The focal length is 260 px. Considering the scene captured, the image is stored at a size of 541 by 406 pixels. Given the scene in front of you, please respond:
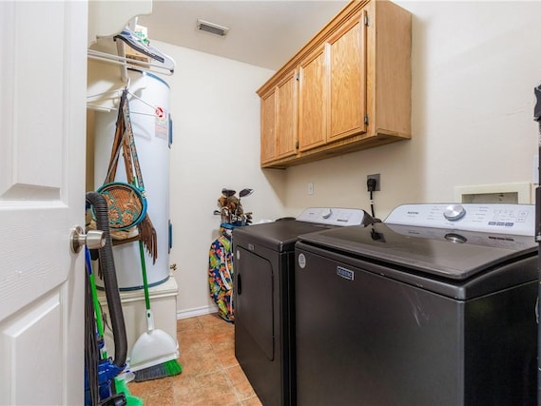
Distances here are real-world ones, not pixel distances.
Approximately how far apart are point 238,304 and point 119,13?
1.66m

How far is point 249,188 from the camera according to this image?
2.88 metres

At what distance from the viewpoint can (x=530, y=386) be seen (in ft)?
2.08

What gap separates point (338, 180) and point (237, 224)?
1054 mm

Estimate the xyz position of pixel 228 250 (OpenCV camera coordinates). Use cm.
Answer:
(-39, 45, 251)

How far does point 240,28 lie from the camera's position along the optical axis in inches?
89.9

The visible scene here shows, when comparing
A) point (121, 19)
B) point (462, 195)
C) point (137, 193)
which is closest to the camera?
point (121, 19)

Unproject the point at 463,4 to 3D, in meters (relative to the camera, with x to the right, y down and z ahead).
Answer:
(1.02, -1.05, 1.35)

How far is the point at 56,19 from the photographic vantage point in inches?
23.9

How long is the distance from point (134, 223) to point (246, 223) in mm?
1201

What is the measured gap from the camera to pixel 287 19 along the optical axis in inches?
85.2

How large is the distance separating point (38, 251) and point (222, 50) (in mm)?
2635

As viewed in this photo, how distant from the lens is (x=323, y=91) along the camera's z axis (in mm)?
1857

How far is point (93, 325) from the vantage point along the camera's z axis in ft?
3.70

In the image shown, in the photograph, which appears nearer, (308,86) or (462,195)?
(462,195)

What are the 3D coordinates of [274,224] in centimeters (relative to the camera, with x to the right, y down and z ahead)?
(3, 15, 179)

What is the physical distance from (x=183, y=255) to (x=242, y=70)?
2.02m

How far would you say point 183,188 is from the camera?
8.54ft

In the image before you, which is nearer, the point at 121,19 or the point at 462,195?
the point at 121,19

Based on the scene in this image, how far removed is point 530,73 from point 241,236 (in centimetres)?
163

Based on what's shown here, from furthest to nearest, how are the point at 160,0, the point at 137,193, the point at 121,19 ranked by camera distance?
the point at 160,0 > the point at 137,193 > the point at 121,19

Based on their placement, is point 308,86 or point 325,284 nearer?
point 325,284

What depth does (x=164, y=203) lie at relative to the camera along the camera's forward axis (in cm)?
194
